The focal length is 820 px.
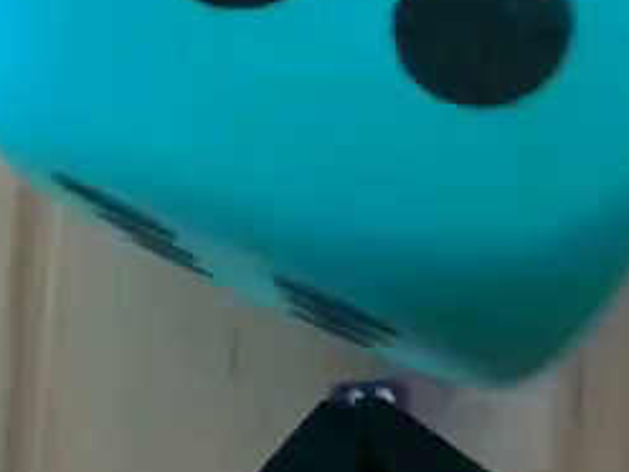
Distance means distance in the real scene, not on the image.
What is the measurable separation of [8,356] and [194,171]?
0.299 ft

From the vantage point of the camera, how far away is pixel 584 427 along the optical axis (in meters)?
0.15

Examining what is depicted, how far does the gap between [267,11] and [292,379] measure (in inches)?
3.43

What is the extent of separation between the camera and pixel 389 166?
80mm

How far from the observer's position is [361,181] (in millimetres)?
80

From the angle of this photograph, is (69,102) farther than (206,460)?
No

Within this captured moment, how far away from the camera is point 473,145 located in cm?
8.1

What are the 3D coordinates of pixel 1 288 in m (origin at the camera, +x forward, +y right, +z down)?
(0.156, -0.060, 0.010)

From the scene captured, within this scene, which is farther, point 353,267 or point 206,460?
point 206,460

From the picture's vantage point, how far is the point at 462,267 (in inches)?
3.19

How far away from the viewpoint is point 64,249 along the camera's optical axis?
15.7 centimetres

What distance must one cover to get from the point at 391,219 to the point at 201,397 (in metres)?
0.09

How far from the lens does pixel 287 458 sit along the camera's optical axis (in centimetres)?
8.4

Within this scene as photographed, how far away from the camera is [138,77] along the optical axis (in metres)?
0.08

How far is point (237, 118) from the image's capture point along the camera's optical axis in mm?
81

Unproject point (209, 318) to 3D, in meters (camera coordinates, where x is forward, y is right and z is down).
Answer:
(0.156, -0.020, 0.016)

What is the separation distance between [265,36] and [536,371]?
0.05 metres

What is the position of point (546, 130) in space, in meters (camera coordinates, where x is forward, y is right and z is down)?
(0.081, 0.022, -0.010)

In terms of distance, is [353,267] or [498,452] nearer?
[353,267]

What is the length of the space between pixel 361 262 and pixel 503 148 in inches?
0.69

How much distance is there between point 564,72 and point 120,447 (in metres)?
0.11
